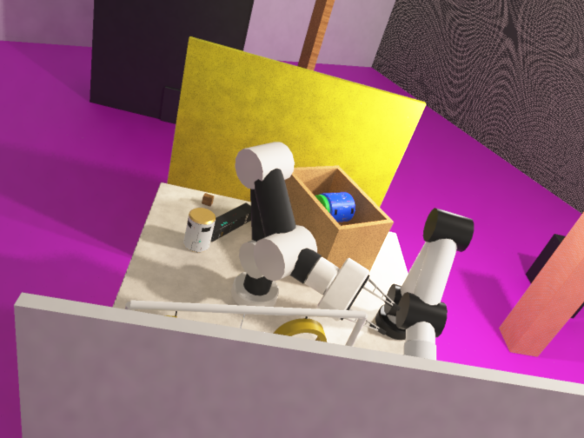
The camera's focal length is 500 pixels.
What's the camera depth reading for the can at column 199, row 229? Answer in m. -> 1.38 m from the camera.
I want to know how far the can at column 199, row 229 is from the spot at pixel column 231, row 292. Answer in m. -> Just about 0.20 m.
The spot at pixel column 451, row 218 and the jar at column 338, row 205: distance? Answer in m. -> Approximately 0.37 m.
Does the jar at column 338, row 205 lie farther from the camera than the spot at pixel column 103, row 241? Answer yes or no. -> No
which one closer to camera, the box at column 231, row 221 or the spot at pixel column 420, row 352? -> That would be the spot at pixel column 420, row 352.
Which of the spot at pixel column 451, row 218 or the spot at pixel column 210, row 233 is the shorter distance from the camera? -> I'd say the spot at pixel column 451, row 218.
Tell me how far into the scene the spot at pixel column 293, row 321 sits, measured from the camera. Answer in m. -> I'd estimate 0.86 m.
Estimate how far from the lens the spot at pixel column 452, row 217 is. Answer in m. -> 1.16 m, roughly.
